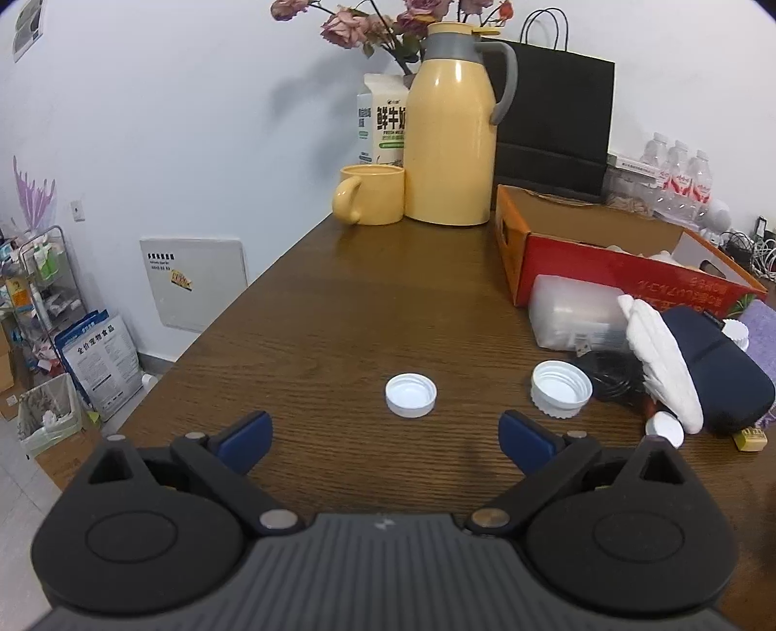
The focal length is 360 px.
Operator: Could you check which is nearer to the camera, the small white cap seen at (x=411, y=394) or the brown table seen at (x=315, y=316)?
Robot: The small white cap.
Operator: Planning a pinch grasp on the small white cap seen at (x=411, y=394): how wide is it? Round it. Spell it out.
Robot: Three centimetres.
Operator: Depth check: which is nearer the camera, the yellow thermos or the larger ribbed white cap seen at (x=561, y=390)?
Robot: The larger ribbed white cap.
